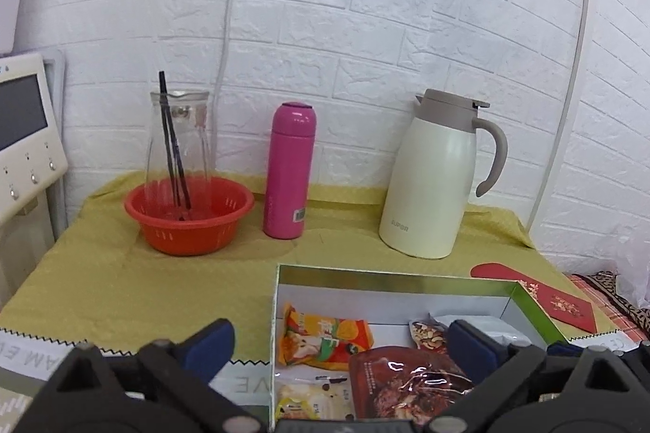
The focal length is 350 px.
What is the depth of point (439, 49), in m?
0.52
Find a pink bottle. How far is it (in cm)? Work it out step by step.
Pixel: (292, 142)
Edges: (281, 239), (296, 102)
Size in pixels = √((296 − 281)² + (239 − 102)²) = 138 px
Physical size ≈ 19.8 cm
Depth = focal length × physical size / size in pixels = 350 × 19.8 / 138 = 50.2 cm
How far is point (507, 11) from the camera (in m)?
0.49
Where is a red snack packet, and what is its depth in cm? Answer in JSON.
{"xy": [394, 381], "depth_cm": 23.2}
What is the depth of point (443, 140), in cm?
48.0
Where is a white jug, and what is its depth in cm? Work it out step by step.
Pixel: (434, 167)
Edges: (395, 160), (486, 192)
Size in pixels = √((486 − 395)² + (192 − 160)²) = 96 px
Physical size ≈ 14.6 cm
Depth = focal length × physical size / size in pixels = 350 × 14.6 / 96 = 53.2 cm
